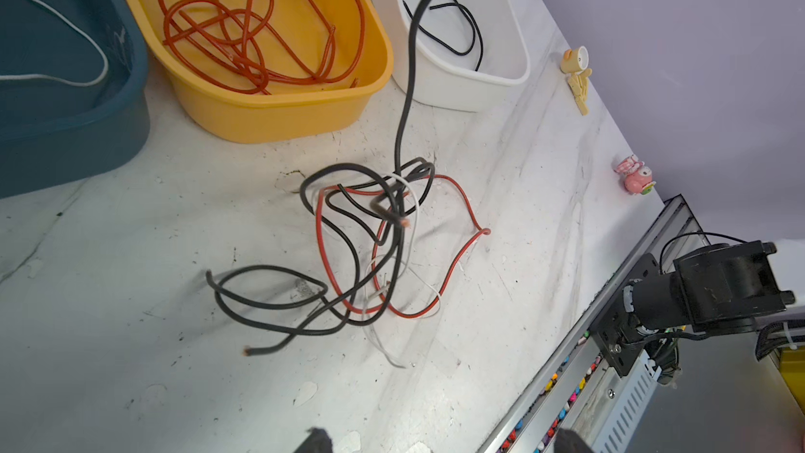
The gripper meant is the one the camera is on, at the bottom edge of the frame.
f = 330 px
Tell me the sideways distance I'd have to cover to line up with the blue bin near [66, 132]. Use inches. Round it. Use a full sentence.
The lateral move that lines the hand up with the blue bin near [66, 132] is 7 inches to the left.

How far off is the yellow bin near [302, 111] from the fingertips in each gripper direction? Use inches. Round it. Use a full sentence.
To bring the fingertips to the yellow bin near [302, 111], the gripper must move 4 inches to the left, 3 inches up and 8 inches forward.

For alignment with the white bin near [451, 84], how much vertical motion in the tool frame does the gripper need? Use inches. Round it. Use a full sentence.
According to the wrist camera, the white bin near [451, 84] sits relative to the claw's center line at 4 inches up.

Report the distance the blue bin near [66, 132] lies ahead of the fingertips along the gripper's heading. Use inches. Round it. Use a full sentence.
Along where the gripper points, the separation between its tips and the blue bin near [66, 132] is 4 inches.

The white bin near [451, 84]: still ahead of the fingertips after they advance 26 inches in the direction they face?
no

